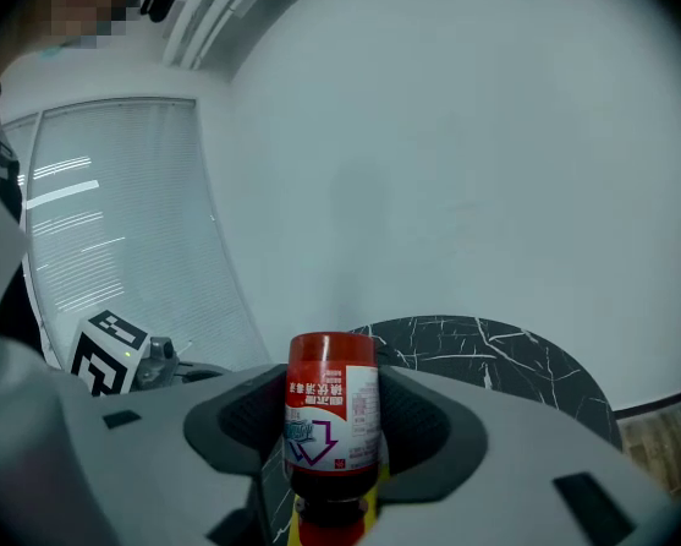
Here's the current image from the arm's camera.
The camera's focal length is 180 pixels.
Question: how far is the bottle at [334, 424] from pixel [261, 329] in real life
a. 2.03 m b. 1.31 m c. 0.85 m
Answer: b

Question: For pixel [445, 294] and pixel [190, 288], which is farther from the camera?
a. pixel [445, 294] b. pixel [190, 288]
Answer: b

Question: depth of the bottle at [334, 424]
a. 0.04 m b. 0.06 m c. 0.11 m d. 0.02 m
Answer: b

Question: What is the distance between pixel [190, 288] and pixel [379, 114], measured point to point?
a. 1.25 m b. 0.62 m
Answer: a

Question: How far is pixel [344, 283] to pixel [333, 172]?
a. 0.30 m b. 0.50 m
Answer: b

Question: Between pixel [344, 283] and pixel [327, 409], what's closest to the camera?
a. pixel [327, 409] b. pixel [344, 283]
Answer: a

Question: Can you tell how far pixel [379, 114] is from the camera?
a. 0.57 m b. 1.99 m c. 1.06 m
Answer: a

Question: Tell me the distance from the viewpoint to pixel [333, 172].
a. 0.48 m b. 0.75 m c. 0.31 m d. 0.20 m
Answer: b

